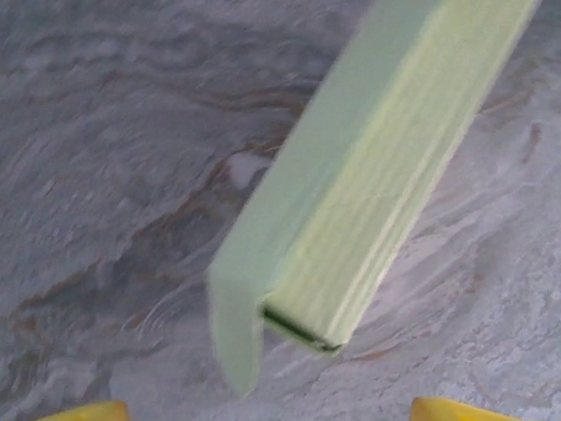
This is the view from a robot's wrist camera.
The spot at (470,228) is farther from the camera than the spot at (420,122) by 4.1 in.
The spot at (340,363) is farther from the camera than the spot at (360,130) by 3.6 in.
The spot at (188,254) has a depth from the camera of 9.4 in.
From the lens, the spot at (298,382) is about 8.8 in away.
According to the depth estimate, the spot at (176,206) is 9.7 in from the camera.
